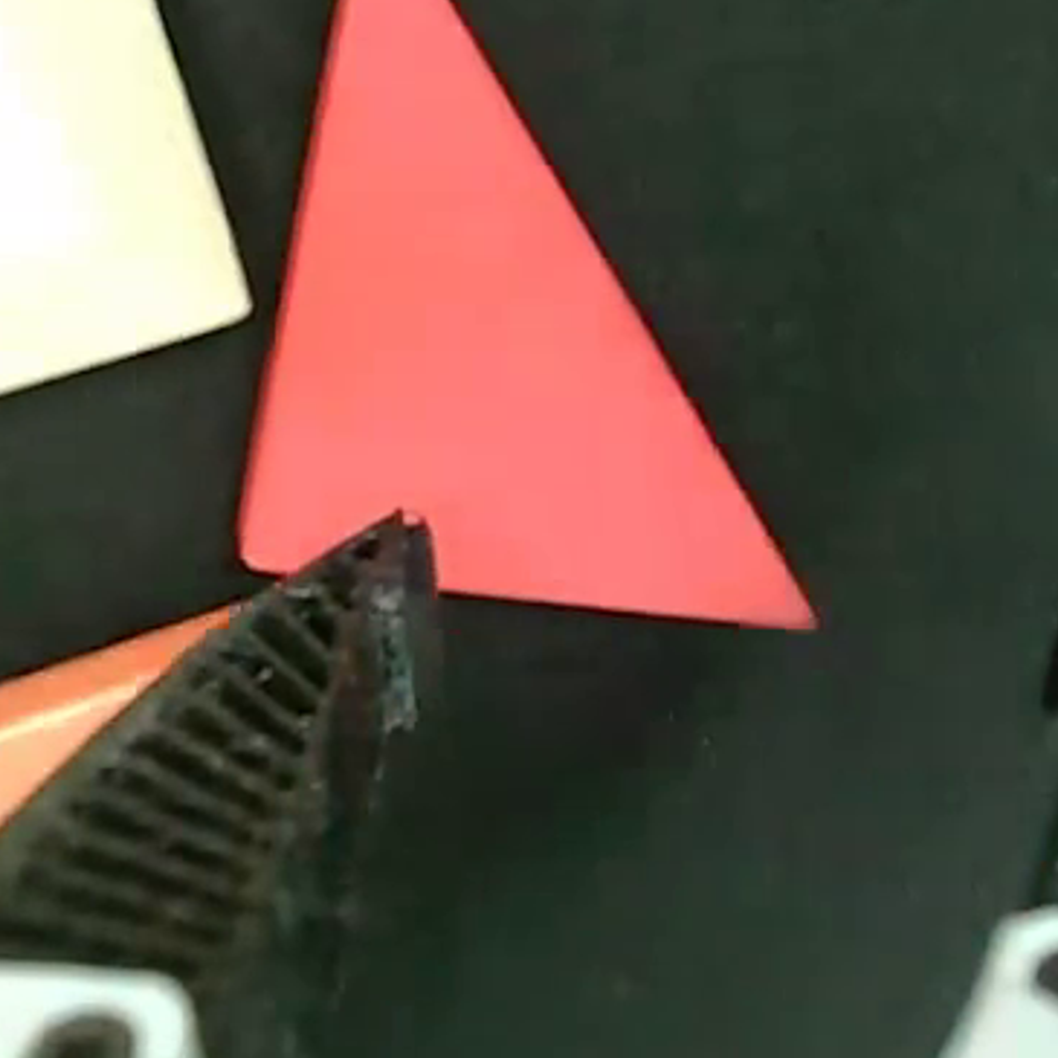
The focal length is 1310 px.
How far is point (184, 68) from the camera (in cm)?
12.7
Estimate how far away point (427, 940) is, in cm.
17.4
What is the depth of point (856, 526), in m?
0.171
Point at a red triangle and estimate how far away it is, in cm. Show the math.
Position in the image: (473, 381)
Opposite edges: (250, 460), (599, 252)
Span in the image = √((599 - 250)² + (460 - 252)²) = 406 px
Physical span ≈ 4.4 cm
Depth = focal length · physical span / span in the image = 1310 · 4.4 / 406 = 14.2 cm
